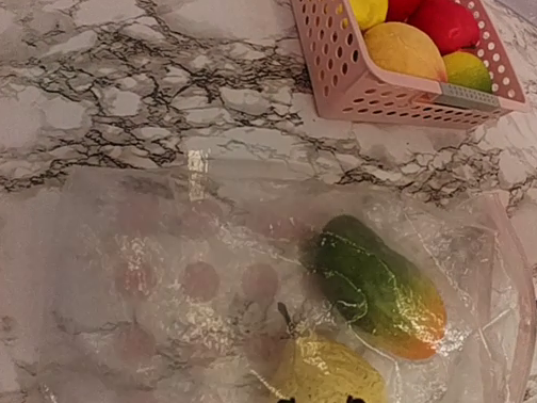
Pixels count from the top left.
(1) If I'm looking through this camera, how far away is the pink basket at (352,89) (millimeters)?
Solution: 236 mm or so.
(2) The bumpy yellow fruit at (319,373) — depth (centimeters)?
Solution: Roughly 18.1 cm from the viewpoint.
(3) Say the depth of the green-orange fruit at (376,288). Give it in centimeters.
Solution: About 22.1 cm.
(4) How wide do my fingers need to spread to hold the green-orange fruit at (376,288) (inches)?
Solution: I'd put it at 2.2 in.
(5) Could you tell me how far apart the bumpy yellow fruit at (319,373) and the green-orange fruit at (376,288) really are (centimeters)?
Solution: About 6.7 cm apart.
